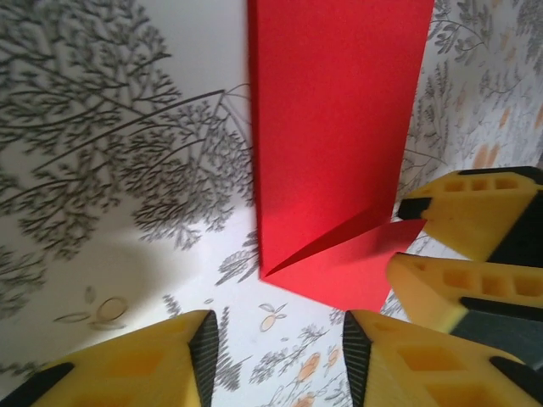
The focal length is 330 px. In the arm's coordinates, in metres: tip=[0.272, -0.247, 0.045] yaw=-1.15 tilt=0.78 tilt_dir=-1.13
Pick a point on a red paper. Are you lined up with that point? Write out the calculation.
Red paper: pixel (336, 64)
Going straight down, the gripper lands at: (215, 276)
Error right in the picture ≈ 0.055 m
Error up in the picture ≈ 0.066 m
Picture right, in the arm's axes = (cos(yaw), sin(yaw)) = (cos(-1.15), sin(-1.15)) = (0.408, -0.913)
Picture up, in the arm's axes = (-sin(yaw), cos(yaw)) = (0.913, 0.408)
Move = error right × picture right + error up × picture up = 0.055 × (0.408, -0.913) + 0.066 × (0.913, 0.408) = (0.083, -0.023) m
Target = tip + move = (0.272, -0.247) + (0.083, -0.023) = (0.355, -0.270) m
Distance to move = √(0.083² + (-0.023)²) = 0.086 m
Lined up (within 0.02 m)? 0.086 ≥ 0.02, so no
